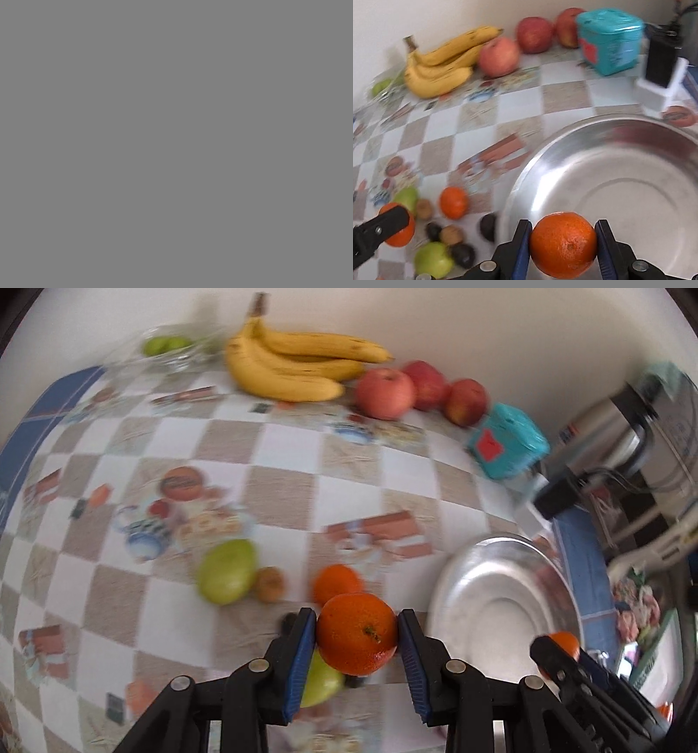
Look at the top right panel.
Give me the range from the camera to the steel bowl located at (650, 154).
205 millimeters

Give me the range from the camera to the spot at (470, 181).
258 millimeters

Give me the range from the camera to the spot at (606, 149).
223 millimeters

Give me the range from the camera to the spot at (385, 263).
221 millimeters

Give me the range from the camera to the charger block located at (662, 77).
217 millimeters

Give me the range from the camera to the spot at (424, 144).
324 millimeters

